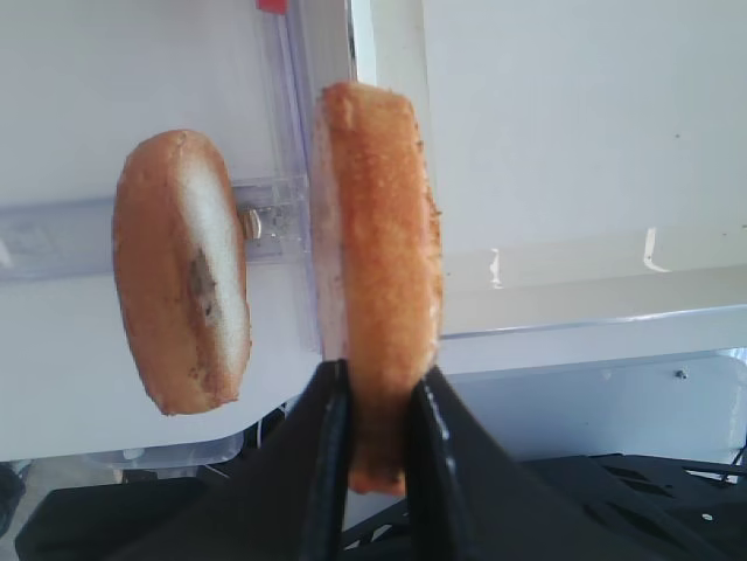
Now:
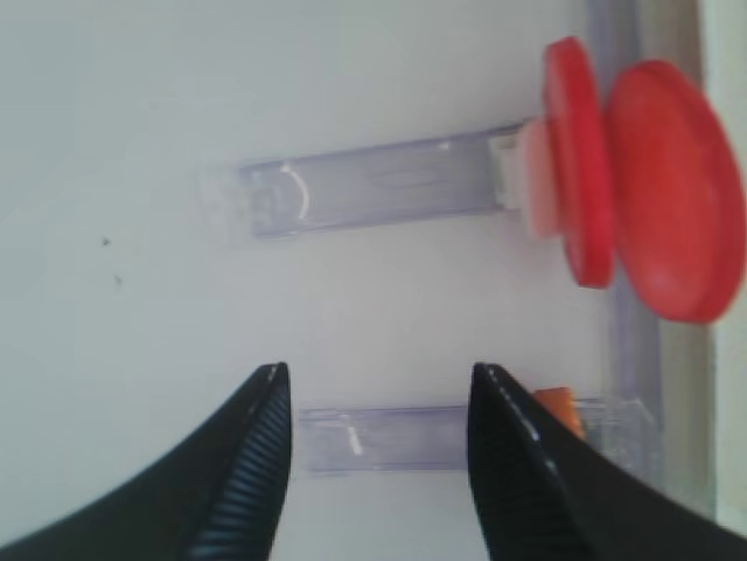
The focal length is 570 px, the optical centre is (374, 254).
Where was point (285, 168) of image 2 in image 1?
out of view
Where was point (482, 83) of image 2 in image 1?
out of view
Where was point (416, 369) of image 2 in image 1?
[64, 148]
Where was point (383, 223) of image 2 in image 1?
out of view
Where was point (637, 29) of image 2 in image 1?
out of view
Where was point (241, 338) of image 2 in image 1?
out of view
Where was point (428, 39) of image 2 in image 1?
out of view
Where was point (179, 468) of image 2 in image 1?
on the gripper
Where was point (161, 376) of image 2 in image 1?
out of view
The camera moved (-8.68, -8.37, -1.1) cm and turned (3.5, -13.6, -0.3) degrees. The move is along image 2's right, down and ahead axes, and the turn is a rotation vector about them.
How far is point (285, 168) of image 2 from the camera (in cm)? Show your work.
Match in image 1: out of view, so can't triangulate
Estimated depth ≈ 25.5 cm
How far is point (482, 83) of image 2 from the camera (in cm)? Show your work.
Match in image 1: out of view, so can't triangulate
Estimated depth ≈ 23.1 cm
